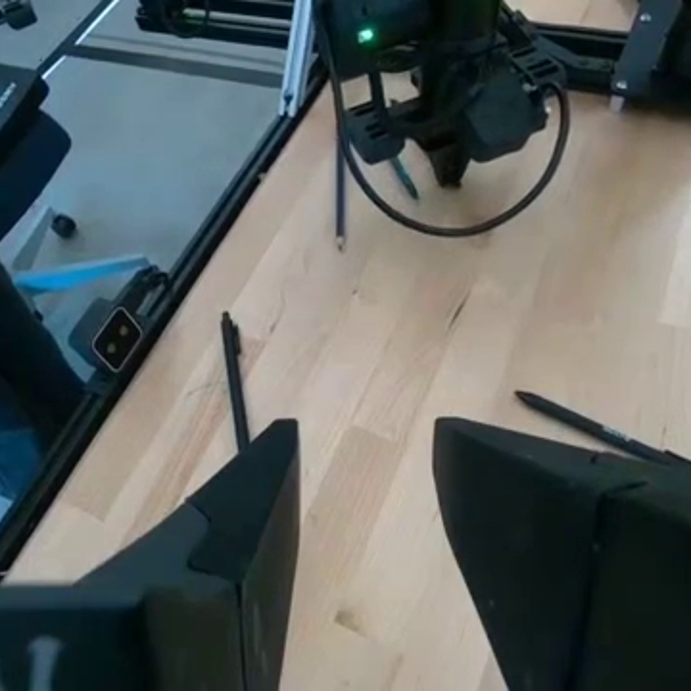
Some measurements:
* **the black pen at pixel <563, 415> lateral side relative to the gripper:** right
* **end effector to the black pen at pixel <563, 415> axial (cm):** 29.9
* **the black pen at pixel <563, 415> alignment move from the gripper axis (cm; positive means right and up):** [16.5, -14.9]
